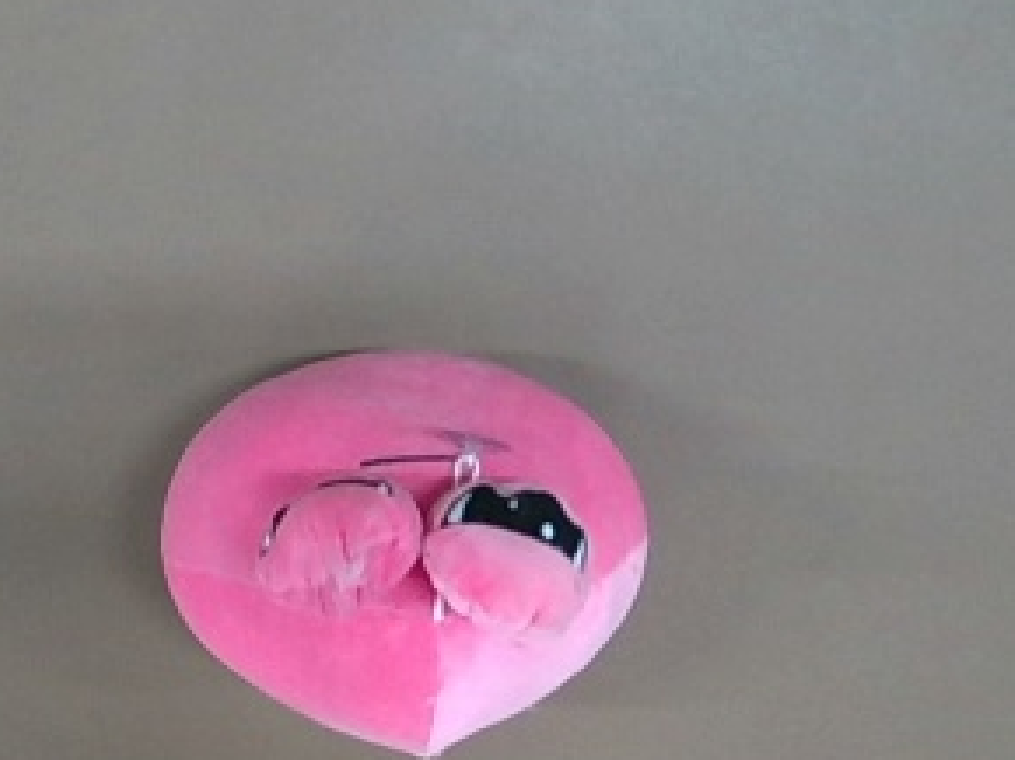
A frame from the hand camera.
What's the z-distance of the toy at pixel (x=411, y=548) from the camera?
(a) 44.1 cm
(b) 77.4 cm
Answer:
(a) 44.1 cm
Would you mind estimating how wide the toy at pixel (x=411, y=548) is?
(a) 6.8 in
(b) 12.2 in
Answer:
(a) 6.8 in
